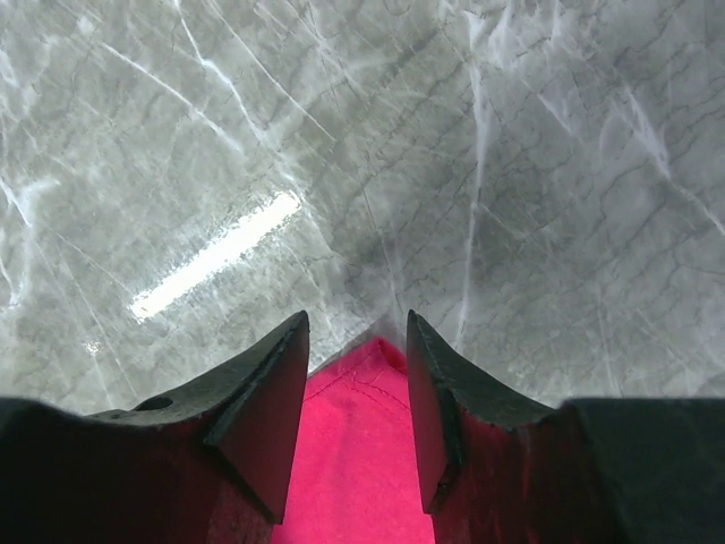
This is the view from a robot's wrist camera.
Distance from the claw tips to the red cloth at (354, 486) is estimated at 9 cm.
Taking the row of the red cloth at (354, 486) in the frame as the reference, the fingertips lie above it.
